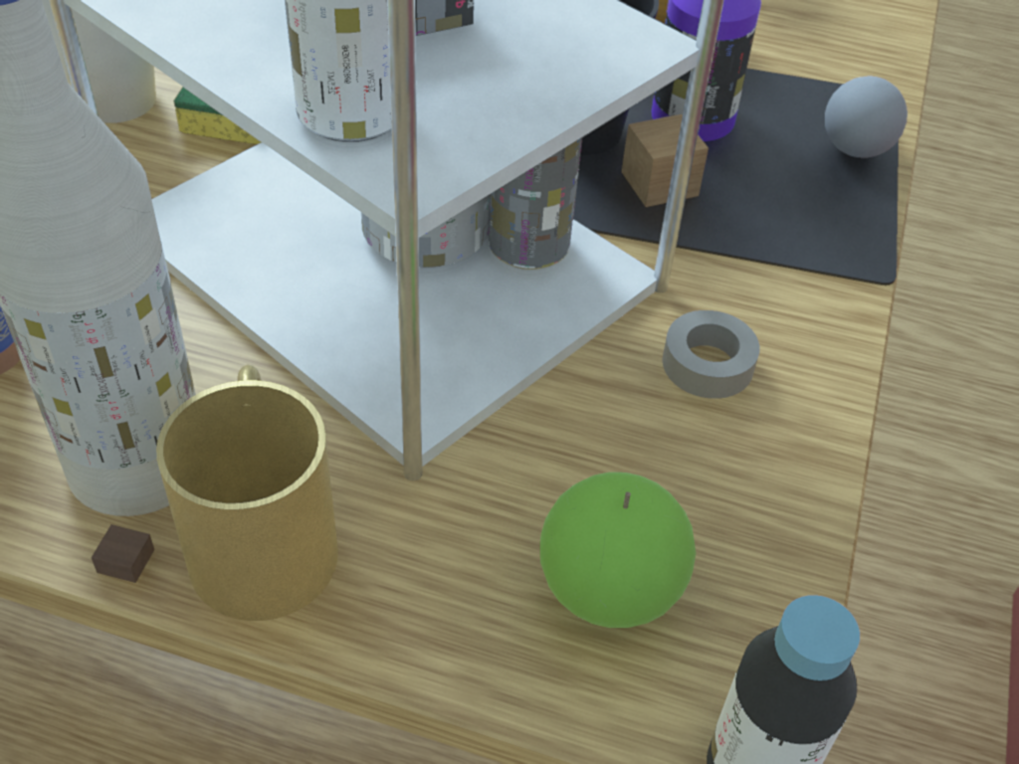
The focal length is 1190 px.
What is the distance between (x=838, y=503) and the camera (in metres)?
0.656

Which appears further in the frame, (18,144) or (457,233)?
(457,233)

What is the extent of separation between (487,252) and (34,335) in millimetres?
314

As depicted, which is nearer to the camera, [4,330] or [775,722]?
[775,722]

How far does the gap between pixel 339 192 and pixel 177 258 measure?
238 mm

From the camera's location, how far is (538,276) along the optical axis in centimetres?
75.5

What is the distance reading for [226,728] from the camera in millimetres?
1441

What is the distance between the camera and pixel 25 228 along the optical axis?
0.488m

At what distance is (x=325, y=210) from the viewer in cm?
78.9

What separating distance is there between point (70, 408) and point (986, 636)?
4.434ft

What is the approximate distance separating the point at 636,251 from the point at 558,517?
27.4 centimetres

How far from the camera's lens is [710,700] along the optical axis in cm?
57.2

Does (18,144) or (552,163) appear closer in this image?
(18,144)

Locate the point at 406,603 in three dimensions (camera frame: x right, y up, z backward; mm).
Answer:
(-52, -112, -601)

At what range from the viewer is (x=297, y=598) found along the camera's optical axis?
0.588 m

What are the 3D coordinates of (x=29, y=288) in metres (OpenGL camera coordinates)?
(-0.205, 0.040, -0.509)

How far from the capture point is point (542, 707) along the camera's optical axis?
0.566 metres
